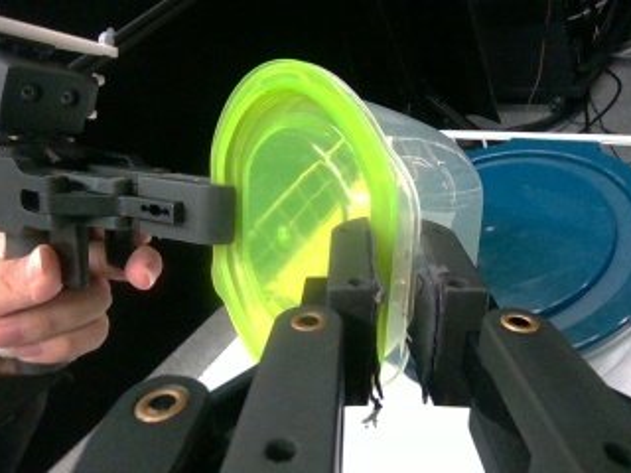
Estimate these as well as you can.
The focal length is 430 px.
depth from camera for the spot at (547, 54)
approximately 1.494 m
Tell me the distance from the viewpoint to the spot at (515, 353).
approximately 0.059 m
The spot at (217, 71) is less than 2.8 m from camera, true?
yes
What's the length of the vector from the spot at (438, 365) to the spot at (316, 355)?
approximately 0.027 m
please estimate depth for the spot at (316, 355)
approximately 0.062 m
